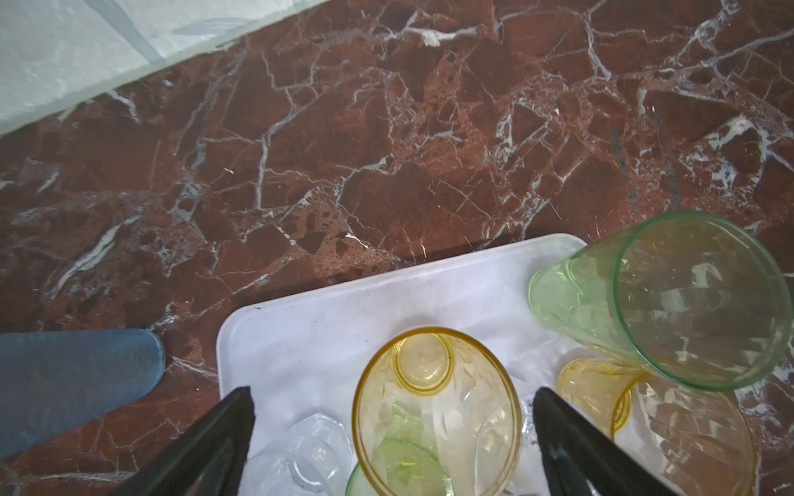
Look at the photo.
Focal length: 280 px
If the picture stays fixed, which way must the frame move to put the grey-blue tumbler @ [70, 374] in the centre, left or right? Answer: left
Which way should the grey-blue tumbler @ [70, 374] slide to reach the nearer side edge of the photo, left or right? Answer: left
